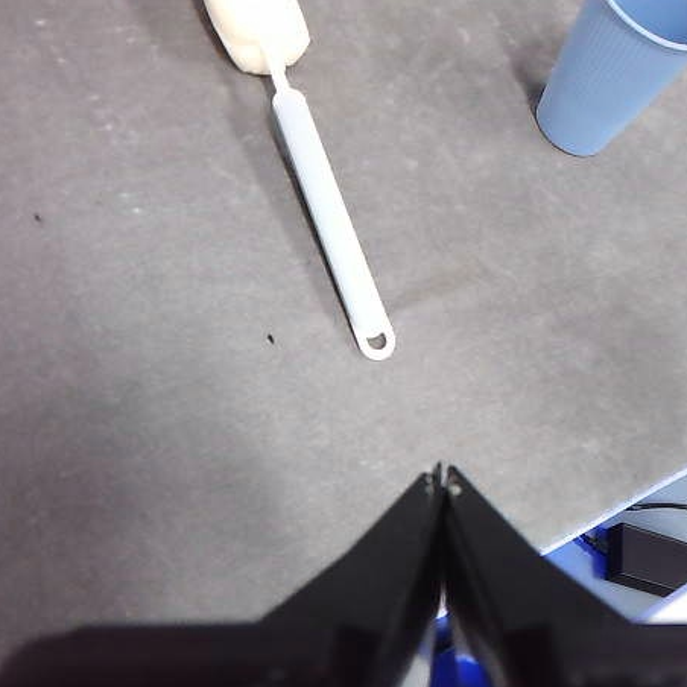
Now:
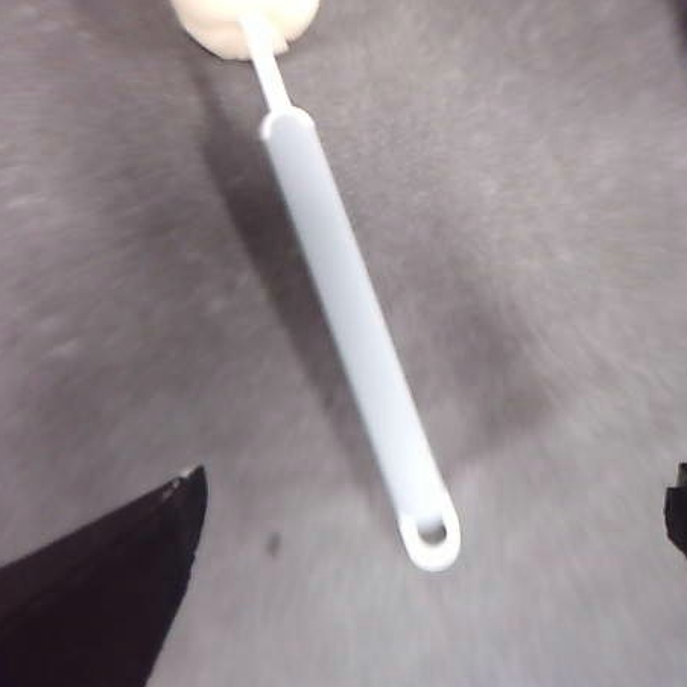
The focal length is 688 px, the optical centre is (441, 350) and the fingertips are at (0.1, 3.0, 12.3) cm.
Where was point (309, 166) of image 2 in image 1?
[302, 120]
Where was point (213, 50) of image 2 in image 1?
[237, 63]
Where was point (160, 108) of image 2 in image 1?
[201, 92]
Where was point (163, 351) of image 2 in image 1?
[200, 221]
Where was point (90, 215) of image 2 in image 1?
[153, 142]
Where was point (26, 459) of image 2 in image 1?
[109, 265]
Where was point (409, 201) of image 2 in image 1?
[361, 164]
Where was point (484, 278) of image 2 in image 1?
[409, 212]
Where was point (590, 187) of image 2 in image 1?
[475, 174]
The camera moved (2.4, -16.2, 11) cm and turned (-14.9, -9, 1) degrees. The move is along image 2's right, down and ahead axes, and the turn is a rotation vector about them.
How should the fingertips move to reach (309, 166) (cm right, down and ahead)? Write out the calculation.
Same point in image 1: (302, 120)
Lens distortion: small
With the camera's turn undone = (302, 120) rotated by (14.9, 9, -1) degrees = (395, -94)
Shift in y = -94 - 166 = -260 px
Pixels from centre = -94 - 350 = -444 px
Depth = (focal length × move down - pixels from centre × move ahead) / shift = (688 × (-16.2) - (-444) × 11) / (-260) = (-11145.6 - (-4884)) / (-260) = -6261.6 / (-260) = 24.1 cm
Right of the camera = (x - centre x) × depth / focal length = (309 - 441) × 24.1 / 688 = -4.6 cm
Down from the camera = (y - centre y) × depth / focal length = (166 - 350) × 24.1 / 688 = -6.4 cm
From the fingertips = (right, down, depth) - fingertips = (-4.6, -6.4, 24.1) - (0.1, 3.0, 12.3) = (-4.7, -9.4, 11.8) cm
Between the fingers? no
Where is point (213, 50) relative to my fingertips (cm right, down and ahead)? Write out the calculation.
Same point in image 1: (237, 63)
Lens distortion: small
With the camera's turn undone = (237, 63) rotated by (14.9, 9, -1) degrees = (321, -159)
Shift in y = -159 - 50 = -209 px
Pixels from centre = -159 - 350 = -509 px
Depth = (focal length × move down - pixels from centre × move ahead) / shift = (688 × (-16.2) - (-509) × 11) / (-209) = (-11145.6 - (-5599)) / (-209) = -5546.6 / (-209) = 26.5 cm
Right of the camera = (x - centre x) × depth / focal length = (213 - 441) × 26.5 / 688 = -8.8 cm
Down from the camera = (y - centre y) × depth / focal length = (50 - 350) × 26.5 / 688 = -11.6 cm
From the fingertips = (right, down, depth) - fingertips = (-8.8, -11.6, 26.5) - (0.1, 3.0, 12.3) = (-8.9, -14.6, 14.2) cm
Between the fingers? no
